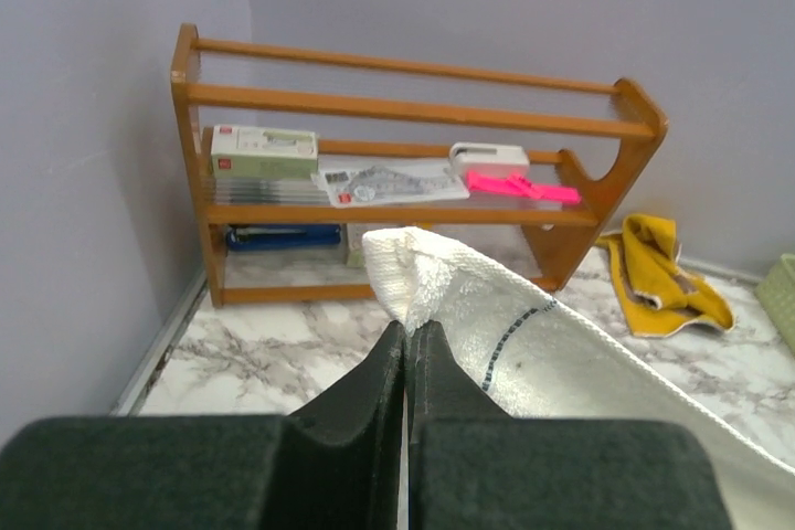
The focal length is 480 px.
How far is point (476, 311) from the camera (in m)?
0.167
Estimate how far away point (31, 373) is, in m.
0.386
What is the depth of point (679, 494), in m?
0.031
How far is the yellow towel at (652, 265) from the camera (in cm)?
78.0
